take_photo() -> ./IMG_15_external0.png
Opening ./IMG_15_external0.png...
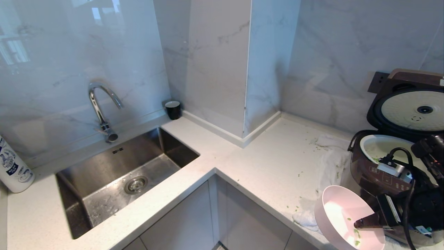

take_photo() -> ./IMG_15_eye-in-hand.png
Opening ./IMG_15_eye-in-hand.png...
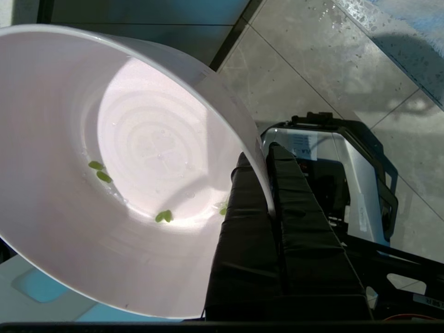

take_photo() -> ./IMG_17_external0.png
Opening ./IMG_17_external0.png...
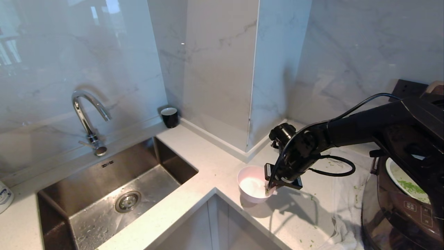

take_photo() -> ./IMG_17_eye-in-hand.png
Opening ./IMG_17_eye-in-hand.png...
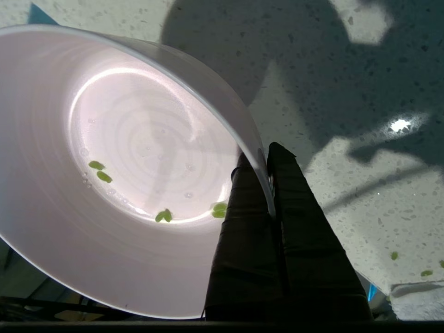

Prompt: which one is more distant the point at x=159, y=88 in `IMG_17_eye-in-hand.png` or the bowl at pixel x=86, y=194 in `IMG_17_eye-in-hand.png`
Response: the bowl at pixel x=86, y=194 in `IMG_17_eye-in-hand.png`

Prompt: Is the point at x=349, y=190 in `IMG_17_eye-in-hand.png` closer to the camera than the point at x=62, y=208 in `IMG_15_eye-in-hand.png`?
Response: no

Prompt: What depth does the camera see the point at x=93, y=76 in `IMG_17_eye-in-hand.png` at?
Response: 130 mm

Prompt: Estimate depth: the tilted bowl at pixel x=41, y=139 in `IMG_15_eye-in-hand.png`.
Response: 153 mm

